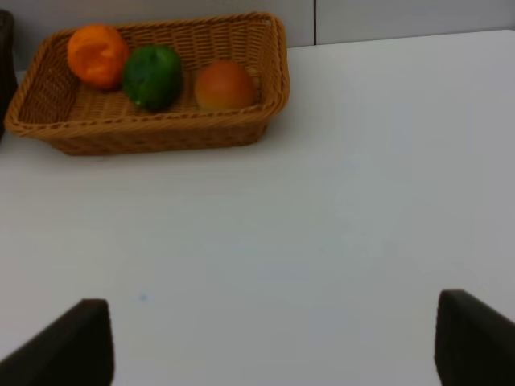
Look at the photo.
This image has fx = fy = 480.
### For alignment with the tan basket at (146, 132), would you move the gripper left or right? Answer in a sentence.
The tan basket at (146, 132) is positioned to the gripper's left.

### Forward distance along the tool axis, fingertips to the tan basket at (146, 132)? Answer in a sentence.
The forward distance from the fingertips along the gripper's pointing direction to the tan basket at (146, 132) is 0.372 meters.

